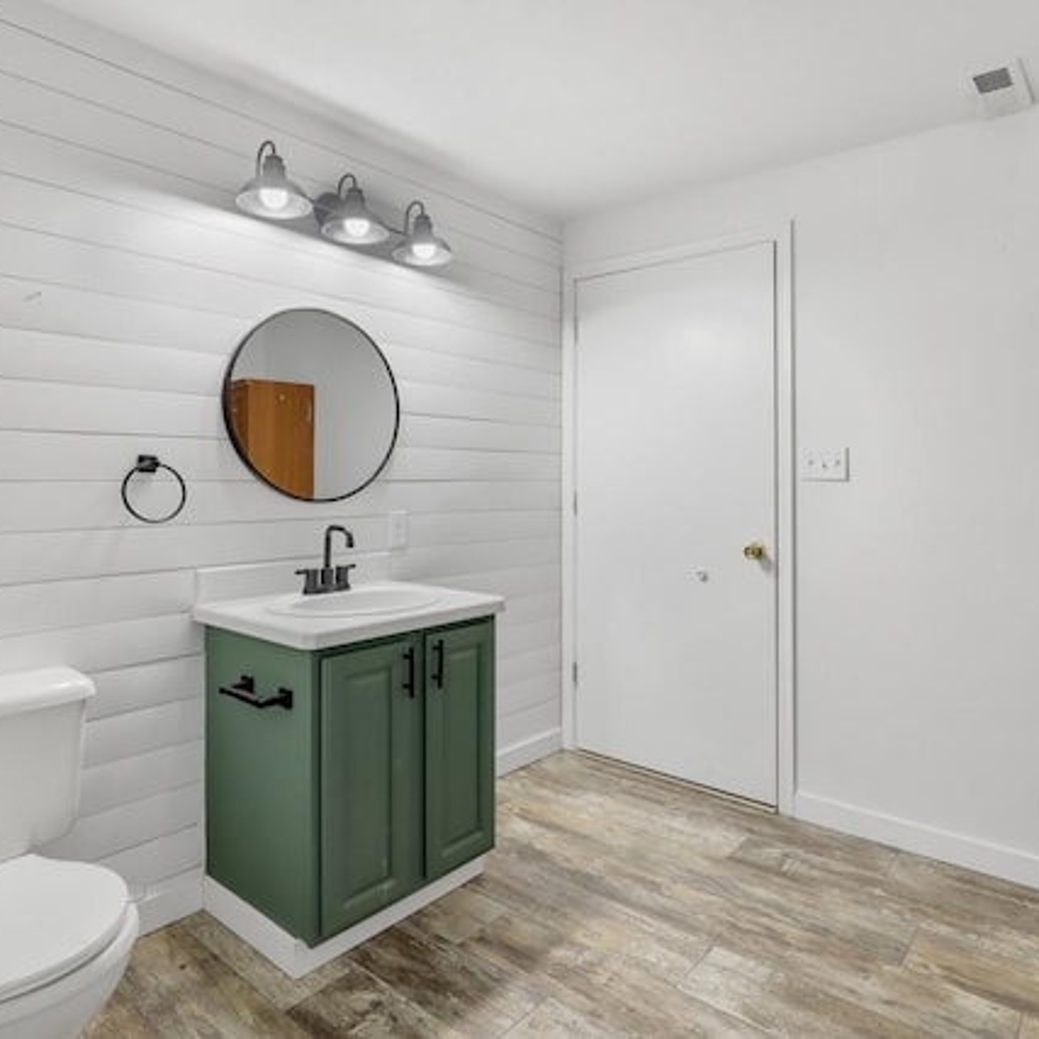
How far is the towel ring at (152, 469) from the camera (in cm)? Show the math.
Endpoints: (152, 454), (152, 525)
True span ≈ 19.9 cm
Span in pixels = 525 - 454 = 71 px
Focal length ≈ 740 px
Distance = focal length · true span / span in pixels = 740 · 19.9 / 71 = 207.4 cm
